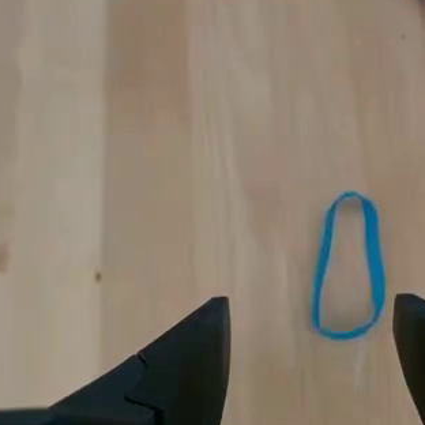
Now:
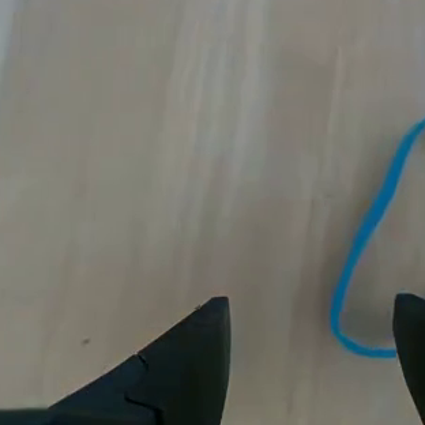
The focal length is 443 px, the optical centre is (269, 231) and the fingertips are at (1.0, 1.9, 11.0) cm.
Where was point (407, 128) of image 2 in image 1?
[329, 205]
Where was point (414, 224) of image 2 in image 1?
[348, 260]
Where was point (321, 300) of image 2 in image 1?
[305, 316]
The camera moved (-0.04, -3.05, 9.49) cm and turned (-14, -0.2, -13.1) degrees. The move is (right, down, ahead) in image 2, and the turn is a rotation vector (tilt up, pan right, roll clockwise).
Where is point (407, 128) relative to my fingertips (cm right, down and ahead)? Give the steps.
Match in image 1: (329, 205)
Lens distortion: small
Without the rotation = (329, 205) rotated by (14, 0.2, 13.1) degrees = (350, 109)
Shift in x = 350 − 407 = -57 px
Pixels from centre = 350 − 269 = 81 px
Depth = (focal length × move right − pixels from centre × move ahead) ÷ shift = (443 × (-0.04) − 81 × 9.49) ÷ (-57) = (-17.72 − 768.69) ÷ (-57) = -786.41 ÷ (-57) = 13.8 cm
Right of the camera = (x − centre x) × depth ÷ focal length = (407 − 269) × 13.8 ÷ 443 = 4.3 cm
Down from the camera = (y − centre y) × depth ÷ focal length = (128 − 231) × 13.8 ÷ 443 = -3.2 cm
Offset = (right, down, depth) − fingertips = (4.3, -3.2, 13.8) − (1.0, 1.9, 11.0) = (3.3, -5.1, 2.8) cm
Between the fingers? no
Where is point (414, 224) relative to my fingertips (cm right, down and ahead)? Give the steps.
Match in image 1: (348, 260)
Lens distortion: small
Without the rotation = (348, 260) rotated by (14, 0.2, 13.1) degrees = (354, 170)
Shift in x = 354 − 414 = -60 px
Pixels from centre = 354 − 269 = 85 px
Depth = (focal length × move right − pixels from centre × move ahead) ÷ shift = (443 × (-0.04) − 85 × 9.49) ÷ (-60) = (-17.72 − 806.65) ÷ (-60) = -824.37 ÷ (-60) = 13.7 cm
Right of the camera = (x − centre x) × depth ÷ focal length = (414 − 269) × 13.7 ÷ 443 = 4.5 cm
Down from the camera = (y − centre y) × depth ÷ focal length = (224 − 231) × 13.7 ÷ 443 = -0.2 cm
Offset = (right, down, depth) − fingertips = (4.5, -0.2, 13.7) − (1.0, 1.9, 11.0) = (3.5, -2.1, 2.7) cm
Between the fingers? no
